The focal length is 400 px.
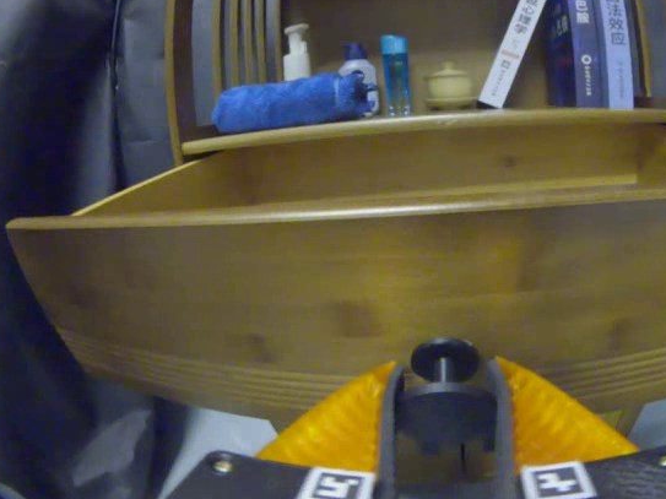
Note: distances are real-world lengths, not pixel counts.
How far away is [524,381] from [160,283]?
154mm

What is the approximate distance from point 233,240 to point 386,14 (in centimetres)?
62.7

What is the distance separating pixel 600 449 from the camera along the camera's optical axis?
2.82 inches

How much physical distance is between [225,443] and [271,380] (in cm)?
56.7

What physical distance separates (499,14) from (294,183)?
0.484 meters

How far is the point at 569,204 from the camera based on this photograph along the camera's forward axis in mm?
115

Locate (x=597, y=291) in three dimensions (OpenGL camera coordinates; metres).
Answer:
(0.096, -0.020, -0.125)

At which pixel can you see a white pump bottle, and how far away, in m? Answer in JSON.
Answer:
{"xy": [298, 52], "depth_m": 0.556}

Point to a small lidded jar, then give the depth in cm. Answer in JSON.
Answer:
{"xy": [449, 85], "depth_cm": 51.1}

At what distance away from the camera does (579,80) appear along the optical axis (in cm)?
37.9

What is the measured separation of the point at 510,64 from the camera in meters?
0.425

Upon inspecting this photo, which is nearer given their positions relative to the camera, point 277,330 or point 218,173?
point 277,330

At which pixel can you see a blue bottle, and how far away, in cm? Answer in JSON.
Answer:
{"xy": [395, 72], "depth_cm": 54.1}

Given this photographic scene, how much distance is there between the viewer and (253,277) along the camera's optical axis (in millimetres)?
155

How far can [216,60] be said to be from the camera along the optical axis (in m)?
0.429

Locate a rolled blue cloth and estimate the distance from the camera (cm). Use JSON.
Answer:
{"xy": [291, 103], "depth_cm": 39.4}

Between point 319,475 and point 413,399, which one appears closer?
point 319,475

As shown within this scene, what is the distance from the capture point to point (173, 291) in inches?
6.70

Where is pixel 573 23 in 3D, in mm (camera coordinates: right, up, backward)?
(273, 318, -348)

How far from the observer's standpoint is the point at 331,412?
11.4cm

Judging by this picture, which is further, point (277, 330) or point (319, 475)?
point (277, 330)
